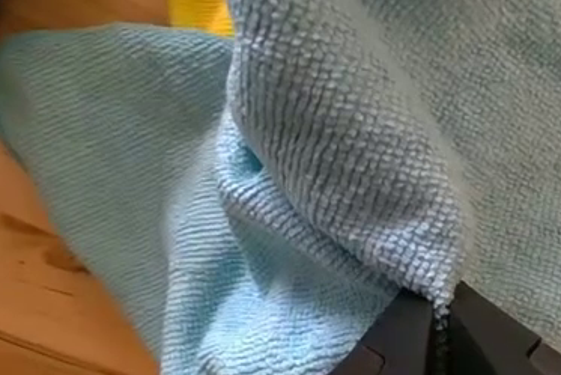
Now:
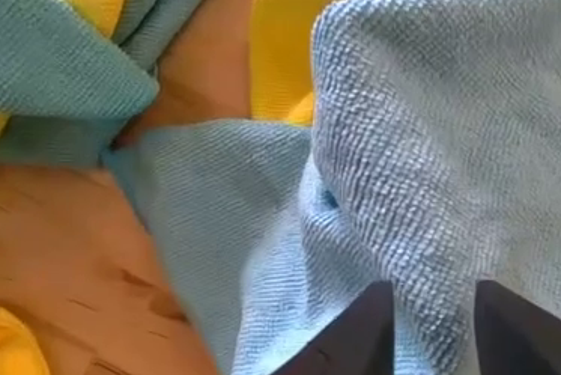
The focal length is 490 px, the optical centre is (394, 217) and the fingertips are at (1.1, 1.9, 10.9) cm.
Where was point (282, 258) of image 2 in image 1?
[212, 203]
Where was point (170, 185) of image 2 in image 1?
[52, 110]
